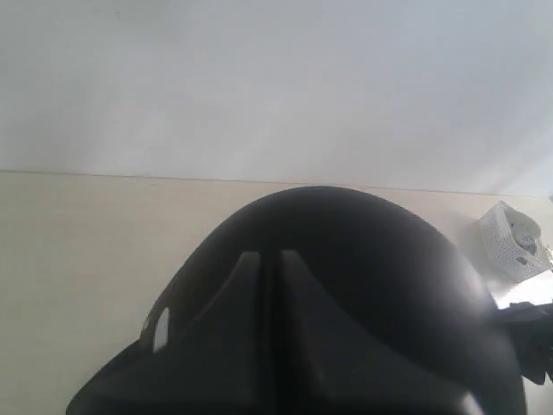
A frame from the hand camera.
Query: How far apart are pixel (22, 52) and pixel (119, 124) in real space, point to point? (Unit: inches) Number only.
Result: 6.1
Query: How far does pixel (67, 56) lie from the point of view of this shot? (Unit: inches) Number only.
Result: 18.9
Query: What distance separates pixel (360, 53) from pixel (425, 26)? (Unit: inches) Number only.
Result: 4.0
